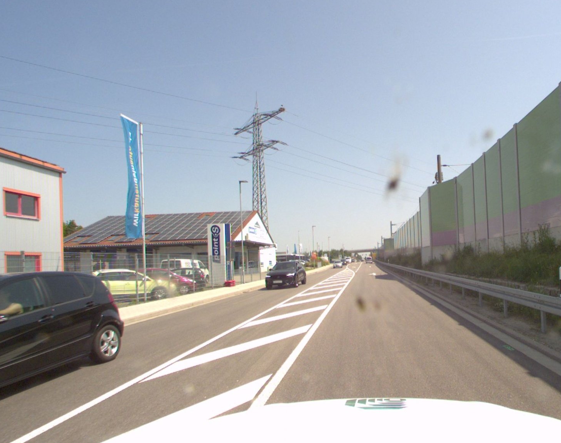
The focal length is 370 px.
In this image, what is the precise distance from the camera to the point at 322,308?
37.7 ft

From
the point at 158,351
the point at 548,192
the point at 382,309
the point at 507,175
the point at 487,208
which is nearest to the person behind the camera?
the point at 158,351

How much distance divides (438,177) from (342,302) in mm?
23384

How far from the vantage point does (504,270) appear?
12.8 metres

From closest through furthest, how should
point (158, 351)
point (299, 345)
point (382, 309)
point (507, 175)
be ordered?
point (299, 345), point (158, 351), point (382, 309), point (507, 175)

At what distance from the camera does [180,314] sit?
1352cm

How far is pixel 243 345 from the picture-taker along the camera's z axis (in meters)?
7.24

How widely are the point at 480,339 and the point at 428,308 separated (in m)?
4.46

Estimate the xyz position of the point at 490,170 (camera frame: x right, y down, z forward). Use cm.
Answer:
(1065, -266, 1753)

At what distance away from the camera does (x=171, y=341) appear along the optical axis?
8426 mm

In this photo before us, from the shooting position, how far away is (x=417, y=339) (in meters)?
6.47

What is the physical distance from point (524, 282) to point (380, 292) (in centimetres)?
666

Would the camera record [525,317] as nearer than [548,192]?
Yes

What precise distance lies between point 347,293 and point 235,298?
549 cm

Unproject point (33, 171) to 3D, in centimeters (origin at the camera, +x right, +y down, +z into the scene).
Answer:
(-1273, -249, 2435)

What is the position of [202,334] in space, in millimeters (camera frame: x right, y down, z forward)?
(-1663, 2534, 8919)

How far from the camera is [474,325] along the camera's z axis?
7.49 meters

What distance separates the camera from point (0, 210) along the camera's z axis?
872 inches

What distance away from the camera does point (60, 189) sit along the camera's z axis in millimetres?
25829

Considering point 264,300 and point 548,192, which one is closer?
point 548,192

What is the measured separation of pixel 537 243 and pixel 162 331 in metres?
12.3

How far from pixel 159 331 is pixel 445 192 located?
21.8 metres

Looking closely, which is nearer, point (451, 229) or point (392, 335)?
point (392, 335)
